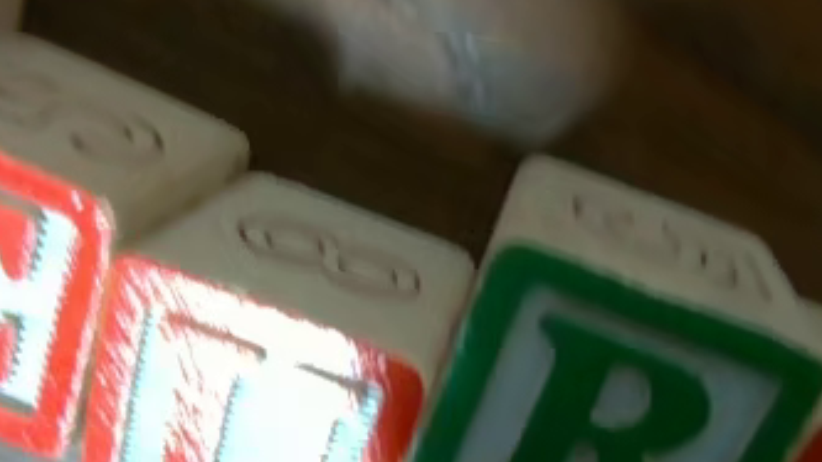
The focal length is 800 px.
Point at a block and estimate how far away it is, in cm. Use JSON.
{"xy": [635, 384], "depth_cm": 6.7}
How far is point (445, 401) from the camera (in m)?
0.07
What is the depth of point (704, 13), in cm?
8.3
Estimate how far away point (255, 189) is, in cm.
8.9
